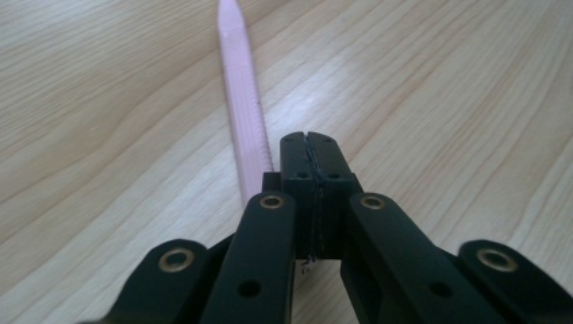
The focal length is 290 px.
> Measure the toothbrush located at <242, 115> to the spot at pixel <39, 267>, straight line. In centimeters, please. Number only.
8.3
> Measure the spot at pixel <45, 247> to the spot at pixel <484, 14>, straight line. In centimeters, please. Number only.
22.8
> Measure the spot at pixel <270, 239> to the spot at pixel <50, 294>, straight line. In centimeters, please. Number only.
7.9
